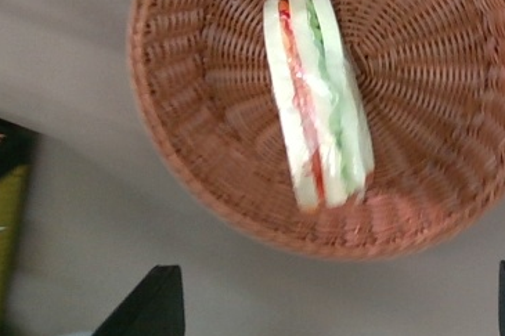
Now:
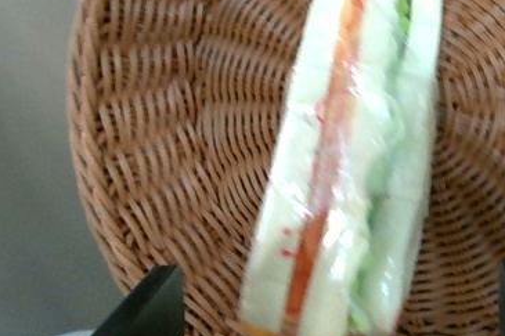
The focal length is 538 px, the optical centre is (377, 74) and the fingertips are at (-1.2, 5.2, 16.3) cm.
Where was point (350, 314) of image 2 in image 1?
[345, 188]
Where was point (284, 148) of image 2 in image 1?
[285, 127]
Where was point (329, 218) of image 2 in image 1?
[320, 151]
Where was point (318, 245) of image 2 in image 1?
[321, 164]
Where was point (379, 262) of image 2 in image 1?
[349, 161]
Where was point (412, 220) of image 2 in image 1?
[358, 136]
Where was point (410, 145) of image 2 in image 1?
[344, 102]
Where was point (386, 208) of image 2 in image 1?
[344, 136]
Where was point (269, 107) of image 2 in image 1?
[264, 97]
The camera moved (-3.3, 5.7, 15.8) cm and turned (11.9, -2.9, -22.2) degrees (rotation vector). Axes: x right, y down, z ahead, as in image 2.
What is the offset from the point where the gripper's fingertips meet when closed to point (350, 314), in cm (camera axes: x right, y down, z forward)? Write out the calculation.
In image 1: (345, 188)
Lens distortion: small
Without the rotation = (345, 188) rotated by (-11.9, 2.9, 22.2) degrees = (305, 291)
Shift in x = 305 − 350 = -45 px
Pixels from centre = 305 − 377 = -72 px
Depth = (focal length × move right − pixels from centre × move ahead) ÷ shift = (538 × (-3.3) − (-72) × 15.8) ÷ (-45) = (-1775.4 − (-1137.6)) ÷ (-45) = -637.8 ÷ (-45) = 14.2 cm
Right of the camera = (x − centre x) × depth ÷ focal length = (350 − 377) × 14.2 ÷ 538 = -0.7 cm
Down from the camera = (y − centre y) × depth ÷ focal length = (314 − 74) × 14.2 ÷ 538 = 6.3 cm
Offset = (right, down, depth) − fingertips = (-0.7, 6.3, 14.2) − (-1.2, 5.2, 16.3) = (0.5, 1.1, -2.1) cm
Is that point where the fingertips would close? yes
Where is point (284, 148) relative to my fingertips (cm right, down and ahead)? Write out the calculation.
In image 1: (285, 127)
Lens distortion: small
Without the rotation = (285, 127) rotated by (-11.9, 2.9, 22.2) degrees = (274, 205)
Shift in y = 205 − 148 = 57 px
Pixels from centre = 205 − 74 = 131 px
Depth = (focal length × move down − pixels from centre × move ahead) ÷ shift = (538 × 5.7 − 131 × 15.8) ÷ 57 = (3066.6 − 2069.8) ÷ 57 = 996.8 ÷ 57 = 17.5 cm
Right of the camera = (x − centre x) × depth ÷ focal length = (284 − 377) × 17.5 ÷ 538 = -3.0 cm
Down from the camera = (y − centre y) × depth ÷ focal length = (148 − 74) × 17.5 ÷ 538 = 2.4 cm
Offset = (right, down, depth) − fingertips = (-3.0, 2.4, 17.5) − (-1.2, 5.2, 16.3) = (-1.8, -2.8, 1.2) cm
Is that point where the fingertips would close? no
